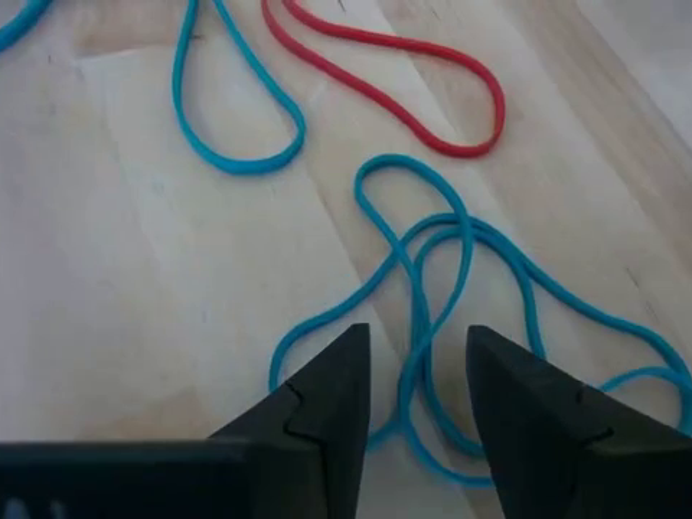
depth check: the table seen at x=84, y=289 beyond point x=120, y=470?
Yes

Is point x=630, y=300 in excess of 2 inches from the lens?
Yes

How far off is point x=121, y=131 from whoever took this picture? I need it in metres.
About 0.120 metres

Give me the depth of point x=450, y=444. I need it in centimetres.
About 10.3 centimetres

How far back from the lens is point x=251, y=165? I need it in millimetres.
About 120 millimetres

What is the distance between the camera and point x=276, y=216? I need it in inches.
About 4.6 inches

